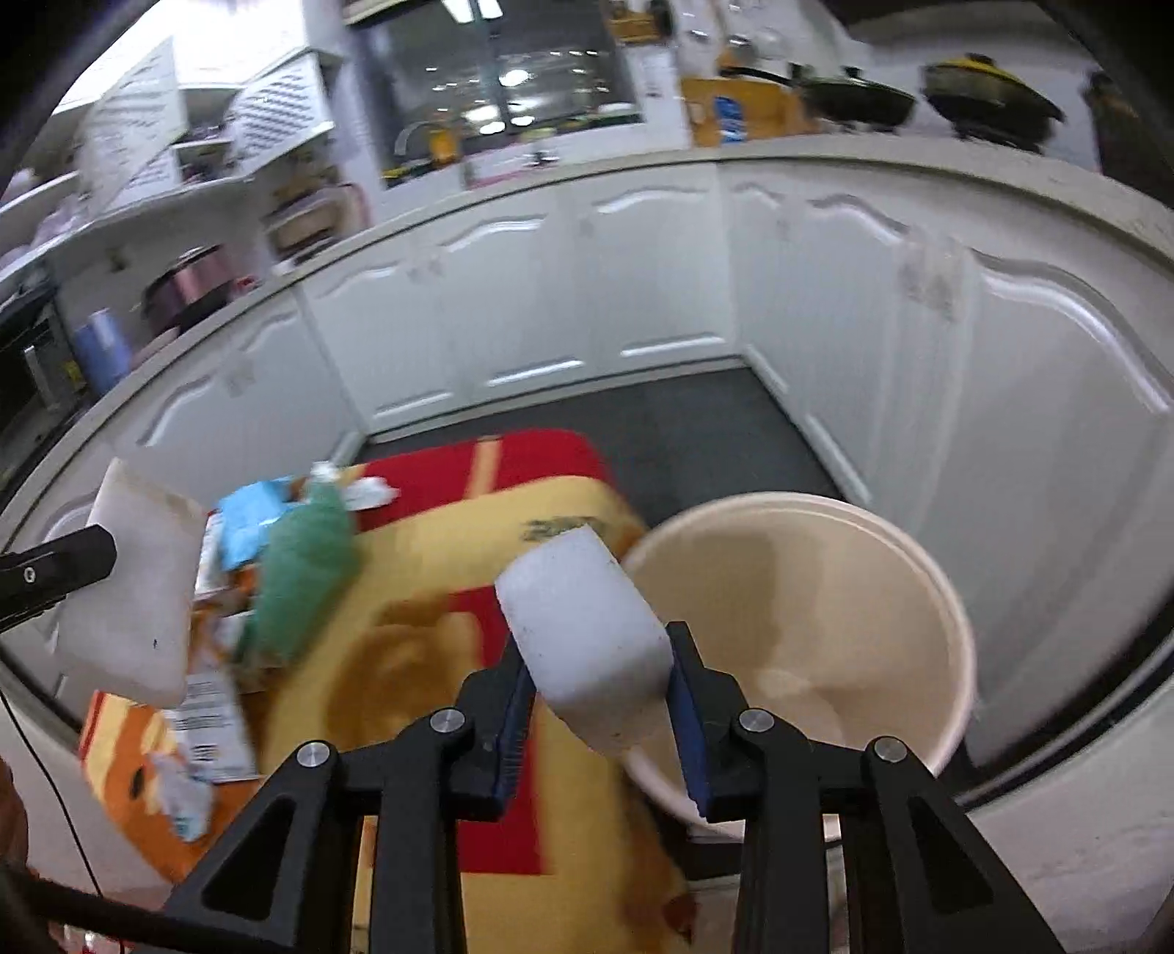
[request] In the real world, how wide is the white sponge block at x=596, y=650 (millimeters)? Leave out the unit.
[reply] 29
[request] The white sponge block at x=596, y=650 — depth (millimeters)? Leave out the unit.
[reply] 89
